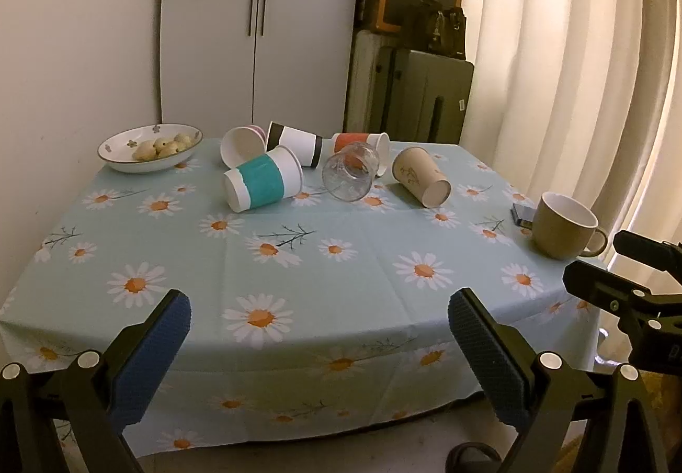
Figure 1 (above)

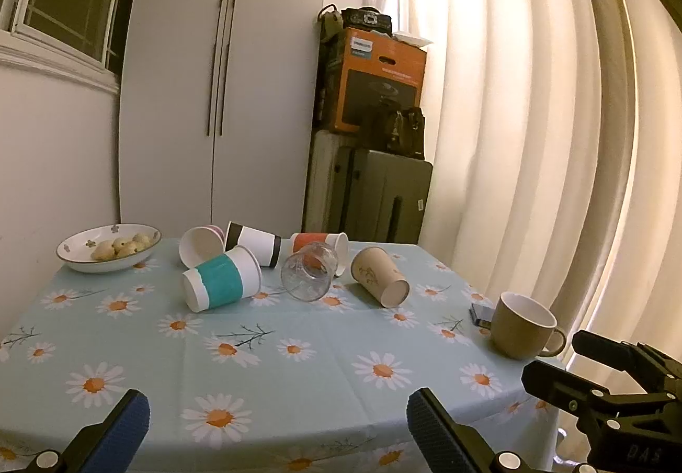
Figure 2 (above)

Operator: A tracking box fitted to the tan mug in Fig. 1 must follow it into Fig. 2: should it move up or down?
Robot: down
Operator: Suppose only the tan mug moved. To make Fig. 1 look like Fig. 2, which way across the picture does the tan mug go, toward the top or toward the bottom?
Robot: toward the bottom
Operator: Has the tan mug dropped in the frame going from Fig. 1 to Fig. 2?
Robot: yes
